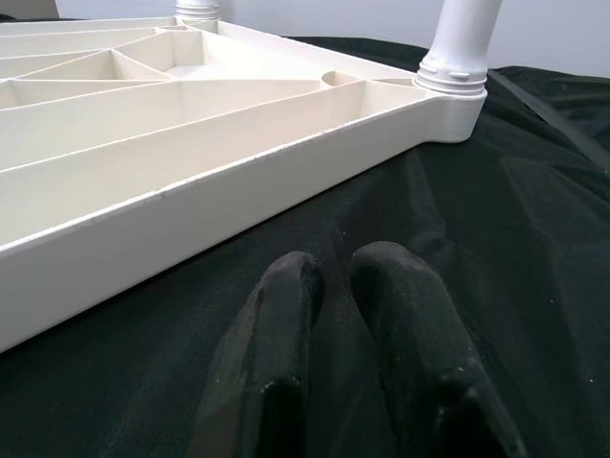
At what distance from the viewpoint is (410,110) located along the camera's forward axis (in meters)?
0.188

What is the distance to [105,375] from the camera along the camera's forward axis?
0.103 meters

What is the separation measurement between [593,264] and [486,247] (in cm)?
4.0

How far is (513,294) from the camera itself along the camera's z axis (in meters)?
0.145

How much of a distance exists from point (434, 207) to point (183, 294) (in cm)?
11.3

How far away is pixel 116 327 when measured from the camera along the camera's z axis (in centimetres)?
11.3

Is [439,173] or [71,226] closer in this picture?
[71,226]

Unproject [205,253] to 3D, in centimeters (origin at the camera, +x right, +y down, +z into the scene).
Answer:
(-3.5, 0.9, 13.8)

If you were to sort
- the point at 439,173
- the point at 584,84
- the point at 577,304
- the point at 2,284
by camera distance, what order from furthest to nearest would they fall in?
the point at 584,84 > the point at 439,173 > the point at 577,304 > the point at 2,284

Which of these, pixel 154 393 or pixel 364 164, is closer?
pixel 154 393

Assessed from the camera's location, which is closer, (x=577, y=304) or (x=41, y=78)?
(x=577, y=304)

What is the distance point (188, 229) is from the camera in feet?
0.408

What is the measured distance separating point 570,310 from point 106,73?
0.284 m

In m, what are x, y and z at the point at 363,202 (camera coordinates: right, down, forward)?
(0.026, -0.012, 0.168)

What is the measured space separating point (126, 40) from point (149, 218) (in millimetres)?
262

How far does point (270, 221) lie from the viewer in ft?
0.506

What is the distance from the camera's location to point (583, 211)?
7.57 inches

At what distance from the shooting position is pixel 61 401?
9.8 cm

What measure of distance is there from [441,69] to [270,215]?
15.8 centimetres

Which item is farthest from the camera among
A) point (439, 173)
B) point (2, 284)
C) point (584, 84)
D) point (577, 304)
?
point (584, 84)

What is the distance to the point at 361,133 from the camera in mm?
171

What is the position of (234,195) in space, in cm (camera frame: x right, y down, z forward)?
(-2.4, -1.2, 13.2)

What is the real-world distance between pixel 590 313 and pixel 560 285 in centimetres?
1.4
